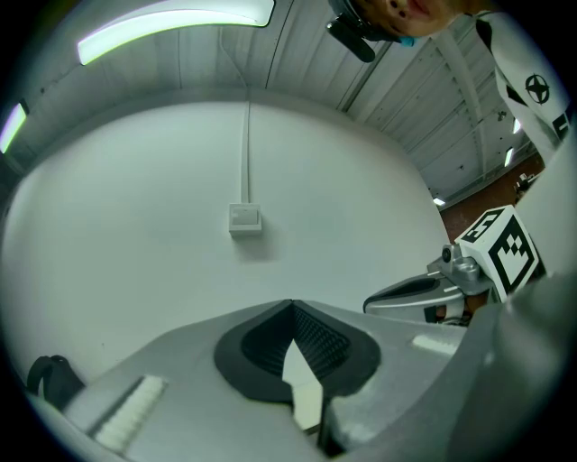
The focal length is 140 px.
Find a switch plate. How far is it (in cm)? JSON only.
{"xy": [245, 220], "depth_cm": 34.2}
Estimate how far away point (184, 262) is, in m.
0.299
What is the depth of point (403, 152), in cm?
131.1
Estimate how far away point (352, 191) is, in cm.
58.6
